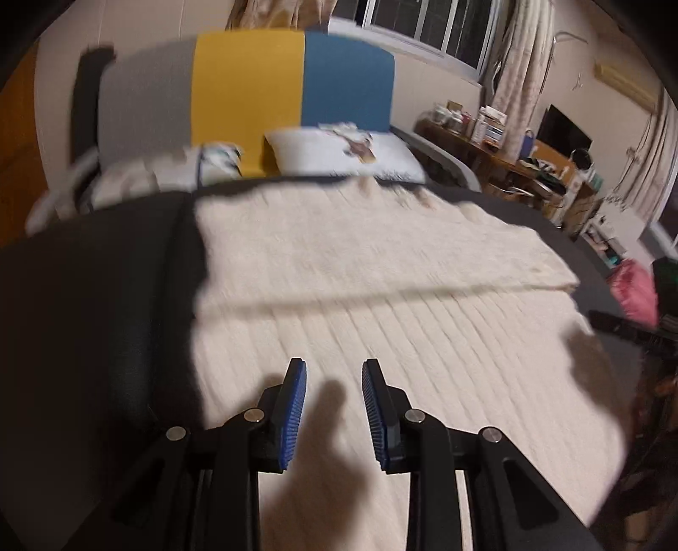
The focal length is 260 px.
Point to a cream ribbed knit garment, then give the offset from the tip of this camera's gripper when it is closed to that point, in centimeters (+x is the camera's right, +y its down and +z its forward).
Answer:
(382, 275), offset (3.7, -5.0, 6.3)

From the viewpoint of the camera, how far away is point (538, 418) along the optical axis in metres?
0.138

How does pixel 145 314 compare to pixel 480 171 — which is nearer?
pixel 145 314

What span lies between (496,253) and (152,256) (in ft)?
1.221

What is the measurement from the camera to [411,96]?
0.992 m

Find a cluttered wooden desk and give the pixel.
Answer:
[508,156]

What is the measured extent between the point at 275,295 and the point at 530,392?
0.692 feet

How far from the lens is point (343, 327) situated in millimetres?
170

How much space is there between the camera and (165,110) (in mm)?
542

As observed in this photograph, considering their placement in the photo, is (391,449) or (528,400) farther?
(528,400)

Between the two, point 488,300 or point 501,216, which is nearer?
point 488,300

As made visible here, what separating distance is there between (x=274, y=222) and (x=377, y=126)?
0.886m

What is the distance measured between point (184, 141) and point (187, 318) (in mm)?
794

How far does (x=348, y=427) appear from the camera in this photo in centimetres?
12.7

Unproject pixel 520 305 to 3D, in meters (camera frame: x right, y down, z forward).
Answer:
(0.198, 0.010, 0.225)

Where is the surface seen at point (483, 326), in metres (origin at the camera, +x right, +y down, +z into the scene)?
(0.128, 0.026, 0.195)

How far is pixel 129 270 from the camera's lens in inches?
7.66

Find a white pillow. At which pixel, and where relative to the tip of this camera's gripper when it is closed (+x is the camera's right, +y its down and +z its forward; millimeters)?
(339, 152), offset (17, -452, 549)

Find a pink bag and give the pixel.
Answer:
(635, 293)

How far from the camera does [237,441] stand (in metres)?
0.065

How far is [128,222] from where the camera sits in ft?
0.798
